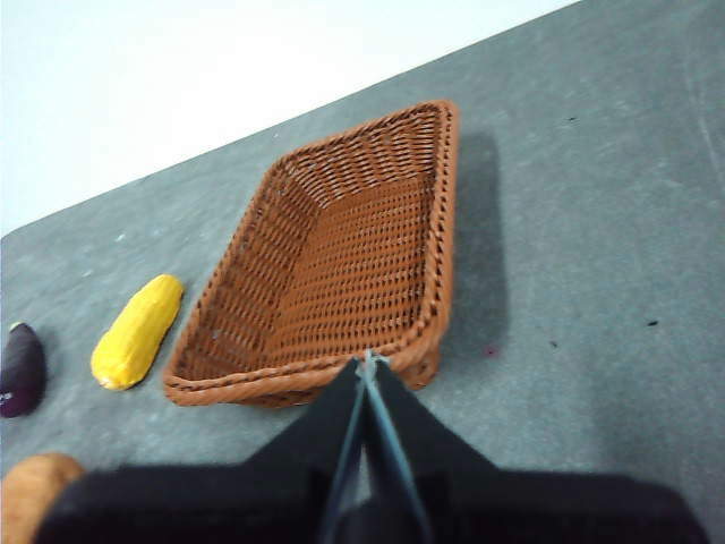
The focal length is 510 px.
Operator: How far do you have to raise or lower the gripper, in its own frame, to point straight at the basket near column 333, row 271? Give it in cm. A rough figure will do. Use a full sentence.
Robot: For the arm to point straight at the basket near column 333, row 271, its up/down shift in the gripper's frame is 8 centimeters down.
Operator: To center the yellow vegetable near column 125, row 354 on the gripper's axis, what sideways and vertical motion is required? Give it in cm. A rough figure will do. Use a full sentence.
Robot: The in-plane displacement from the gripper axis to the yellow vegetable near column 125, row 354 amounts to 21 centimeters to the left and 15 centimeters down.
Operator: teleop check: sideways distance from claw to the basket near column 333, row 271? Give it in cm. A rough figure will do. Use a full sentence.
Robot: The TCP must translate sideways to align with the basket, by 3 centimeters to the left.
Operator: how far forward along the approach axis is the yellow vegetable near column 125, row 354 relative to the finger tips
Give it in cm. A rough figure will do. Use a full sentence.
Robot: Counting only the direction the gripper points, the yellow vegetable near column 125, row 354 is ahead of the jaw tips by 26 centimeters.
